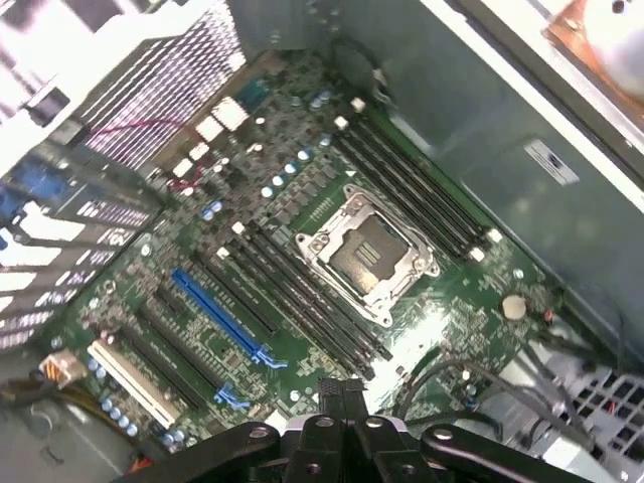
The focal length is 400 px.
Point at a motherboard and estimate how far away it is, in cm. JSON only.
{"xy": [309, 252], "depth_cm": 31.6}
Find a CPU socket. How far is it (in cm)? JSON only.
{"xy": [367, 254], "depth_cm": 31.8}
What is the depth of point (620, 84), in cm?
34.5
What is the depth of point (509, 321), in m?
0.319
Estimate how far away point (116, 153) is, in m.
0.245
